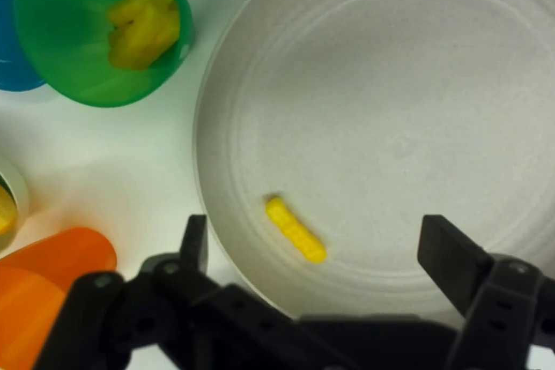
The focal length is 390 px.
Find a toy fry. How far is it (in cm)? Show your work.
Pixel: (297, 230)
Edge pixels: (268, 201), (323, 261)
Size in the image = sqrt((323 - 268)**2 + (261 - 201)**2) = 81 px
Actual size ~ 5.4 cm
Depth = focal length * actual size / size in the image = 390 * 5.4 / 81 = 26.0 cm
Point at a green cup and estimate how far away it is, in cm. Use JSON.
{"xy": [62, 53], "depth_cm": 19.7}
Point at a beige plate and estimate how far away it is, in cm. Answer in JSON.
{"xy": [400, 102], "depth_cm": 23.5}
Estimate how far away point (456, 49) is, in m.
0.223
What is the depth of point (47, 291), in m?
0.245
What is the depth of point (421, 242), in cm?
15.8
